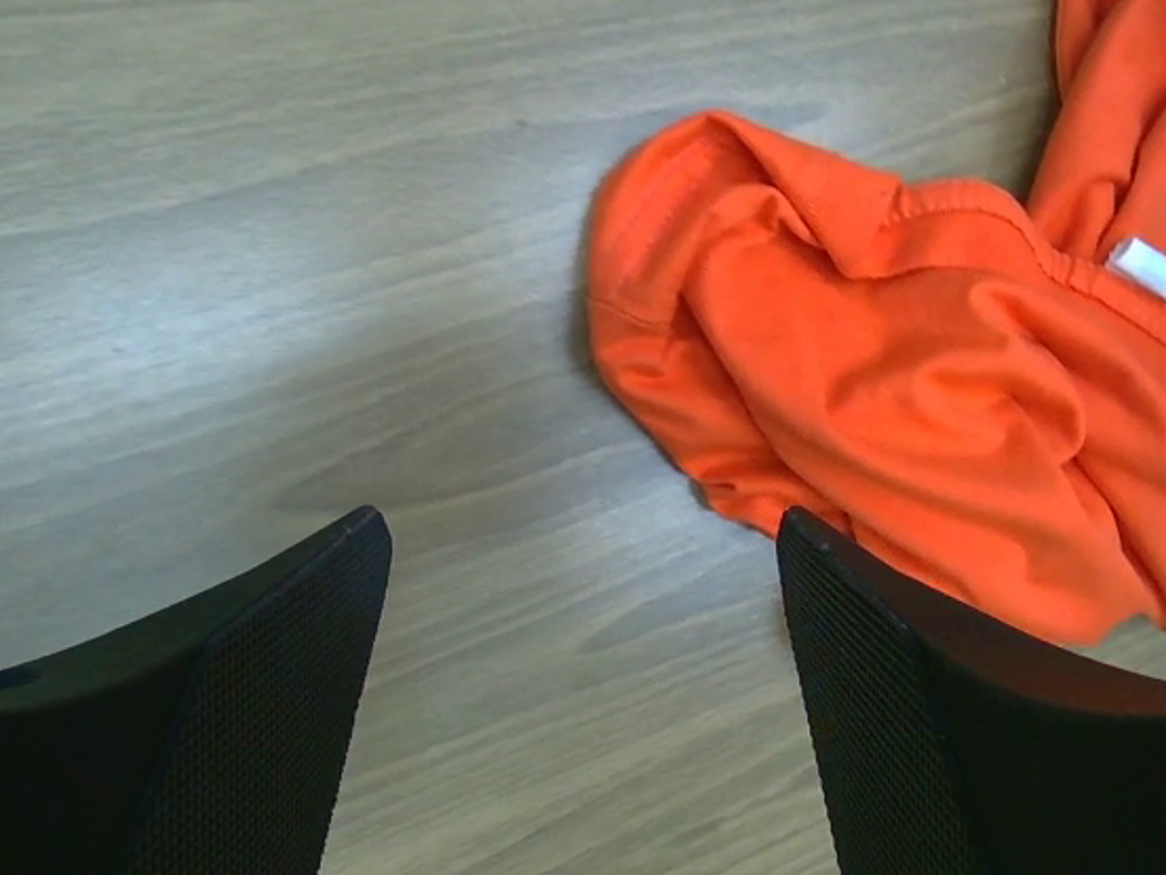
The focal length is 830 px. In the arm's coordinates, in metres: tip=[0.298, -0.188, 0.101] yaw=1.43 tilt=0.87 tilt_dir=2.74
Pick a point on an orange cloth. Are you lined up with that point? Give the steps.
Orange cloth: pixel (918, 363)
Going straight down, the gripper lands at: (499, 475)
Offset right in the picture ~ 0.106 m
Offset up in the picture ~ 0.030 m
Picture right, in the arm's axes = (cos(yaw), sin(yaw)) = (cos(1.43), sin(1.43)) = (0.140, 0.990)
Picture up, in the arm's axes = (-sin(yaw), cos(yaw)) = (-0.990, 0.140)
Move = offset right * picture right + offset up * picture up = 0.106 * (0.140, 0.990) + 0.030 * (-0.990, 0.140) = (-0.015, 0.109) m
New position = tip + move = (0.298, -0.188) + (-0.015, 0.109) = (0.283, -0.079) m
Length of the move = sqrt((-0.015)**2 + 0.109**2) = 0.110 m
Lined up (within 0.02 m)? 0.110 >= 0.02, so no
